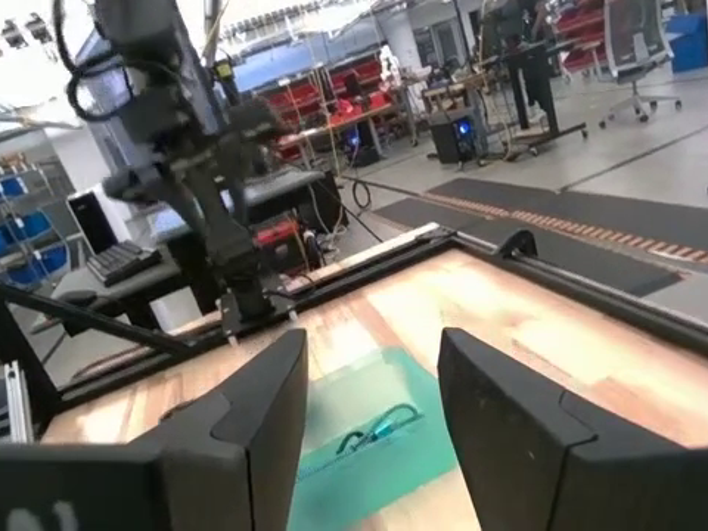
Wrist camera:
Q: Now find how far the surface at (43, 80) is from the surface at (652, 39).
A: Approximately 5.66 m.
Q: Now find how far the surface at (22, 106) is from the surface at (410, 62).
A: Approximately 3.95 m.
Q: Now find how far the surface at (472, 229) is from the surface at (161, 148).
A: Approximately 3.16 m.
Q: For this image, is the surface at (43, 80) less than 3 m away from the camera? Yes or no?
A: No.
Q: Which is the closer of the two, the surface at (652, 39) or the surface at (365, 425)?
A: The surface at (365, 425).
